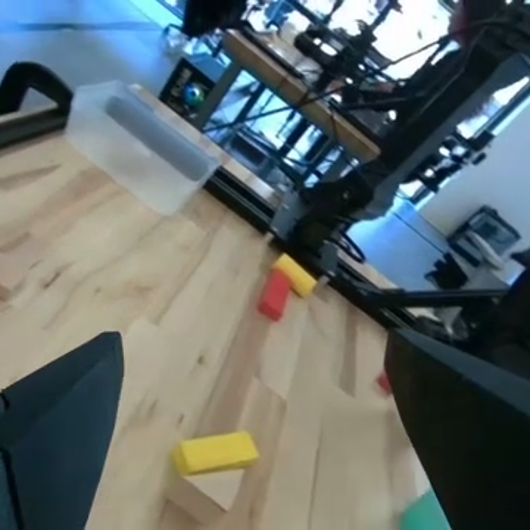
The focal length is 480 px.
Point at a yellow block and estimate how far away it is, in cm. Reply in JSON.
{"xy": [227, 451], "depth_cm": 38.3}
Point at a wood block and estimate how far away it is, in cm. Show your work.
Position in the image: (203, 493)
Edges: (173, 502), (237, 494)
Apparent size = sqrt((237 - 173)^2 + (502 - 494)^2) = 64 px
True size: about 4.7 cm
Depth = focal length * true size / apparent size = 480 * 4.7 / 64 = 35.2 cm
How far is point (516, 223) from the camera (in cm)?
508.6
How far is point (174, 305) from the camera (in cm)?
50.0
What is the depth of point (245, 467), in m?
0.403
